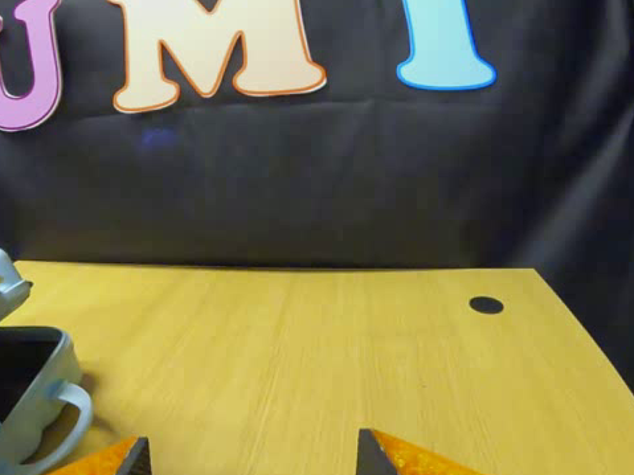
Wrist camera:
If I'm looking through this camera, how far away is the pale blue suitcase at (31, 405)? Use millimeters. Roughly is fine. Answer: Approx. 329 millimetres.
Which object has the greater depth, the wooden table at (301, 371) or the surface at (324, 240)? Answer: The surface at (324, 240).
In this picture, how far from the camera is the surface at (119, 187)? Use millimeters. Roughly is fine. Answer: Approx. 742 millimetres.
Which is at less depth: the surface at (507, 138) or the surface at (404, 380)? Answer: The surface at (404, 380).
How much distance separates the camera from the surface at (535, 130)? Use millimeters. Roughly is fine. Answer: Approx. 741 millimetres.
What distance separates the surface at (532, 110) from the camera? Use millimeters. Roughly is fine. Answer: Approx. 725 millimetres.
